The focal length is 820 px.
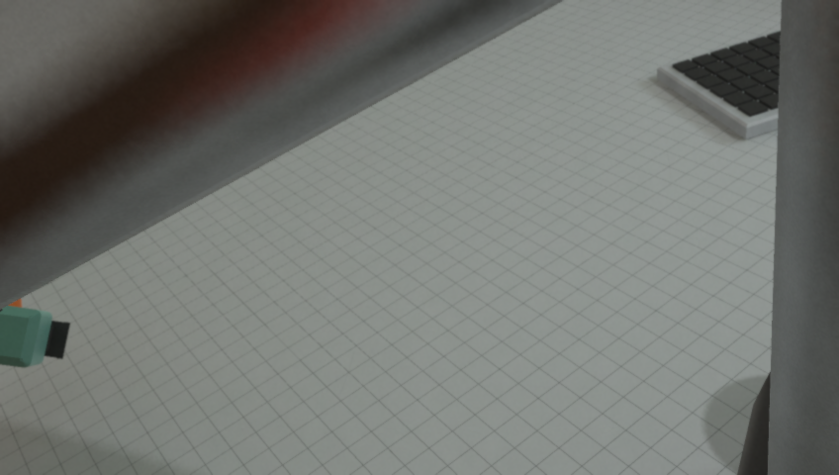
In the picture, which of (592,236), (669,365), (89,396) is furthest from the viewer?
(592,236)

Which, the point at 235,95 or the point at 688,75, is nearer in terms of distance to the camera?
the point at 235,95

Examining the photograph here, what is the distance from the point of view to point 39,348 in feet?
1.297

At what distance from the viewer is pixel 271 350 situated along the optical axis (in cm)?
53.3

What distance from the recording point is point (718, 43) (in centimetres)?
77.8

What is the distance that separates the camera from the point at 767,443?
26.1 centimetres

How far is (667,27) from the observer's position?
2.711ft

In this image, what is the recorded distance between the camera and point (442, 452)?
44.1 cm

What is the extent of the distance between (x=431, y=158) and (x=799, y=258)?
0.534 m

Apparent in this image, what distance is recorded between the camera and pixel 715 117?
66.4cm

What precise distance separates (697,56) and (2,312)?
0.593 metres

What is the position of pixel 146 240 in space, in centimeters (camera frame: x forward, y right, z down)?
(66.9, -22.3, 0.3)

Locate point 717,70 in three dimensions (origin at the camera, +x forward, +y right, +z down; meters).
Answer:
(0.698, 0.255, -0.142)

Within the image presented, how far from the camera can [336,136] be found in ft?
2.494

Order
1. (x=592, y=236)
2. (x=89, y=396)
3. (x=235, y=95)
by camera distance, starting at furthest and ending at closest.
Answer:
(x=592, y=236)
(x=89, y=396)
(x=235, y=95)

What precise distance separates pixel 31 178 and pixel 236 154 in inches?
1.44

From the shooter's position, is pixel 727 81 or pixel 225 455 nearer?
pixel 225 455

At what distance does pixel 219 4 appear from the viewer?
0.122m

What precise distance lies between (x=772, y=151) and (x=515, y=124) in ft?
0.693

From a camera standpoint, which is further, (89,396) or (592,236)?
(592,236)

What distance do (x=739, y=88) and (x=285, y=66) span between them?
0.615 meters

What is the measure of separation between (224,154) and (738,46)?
0.679m

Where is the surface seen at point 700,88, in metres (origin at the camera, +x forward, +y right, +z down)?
(0.684, 0.236, -0.125)
